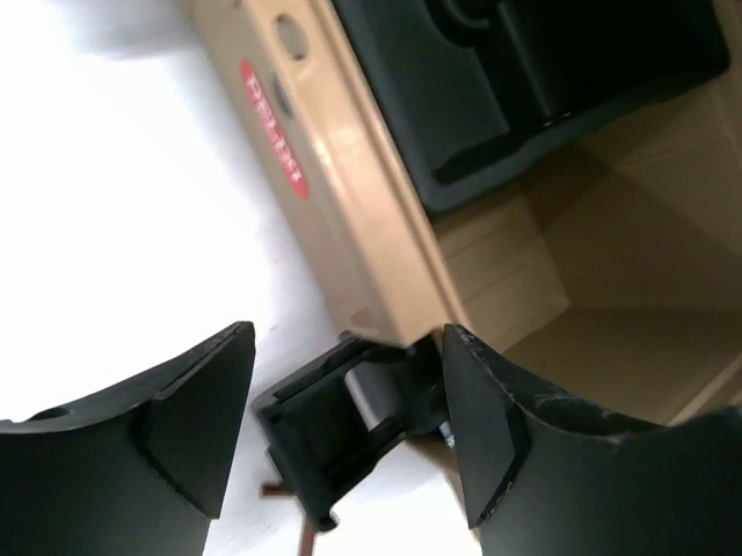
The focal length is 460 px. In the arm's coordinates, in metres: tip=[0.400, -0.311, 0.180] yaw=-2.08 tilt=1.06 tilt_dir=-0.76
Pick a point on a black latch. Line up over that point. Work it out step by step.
Black latch: at (322, 451)
Spot straight below the gripper: (253, 335)
Gap right in the picture ≈ 0.005 m
Gap up in the picture ≈ -0.045 m
Picture right, in the arm's axes = (cos(yaw), sin(yaw)) = (cos(-2.08), sin(-2.08)) = (-0.487, -0.873)
Picture up, in the arm's axes = (-sin(yaw), cos(yaw)) = (0.873, -0.487)
Move = gap right · picture right + gap up · picture up = 0.005 · (-0.487, -0.873) + (-0.045) · (0.873, -0.487) = (-0.042, 0.018) m
New position = tip + move = (0.400, -0.311) + (-0.042, 0.018) = (0.358, -0.293) m
Distance to move = √((-0.042)² + 0.018²) = 0.046 m
Already lined up (within 0.02 m)? 0.046 ≥ 0.02, so no
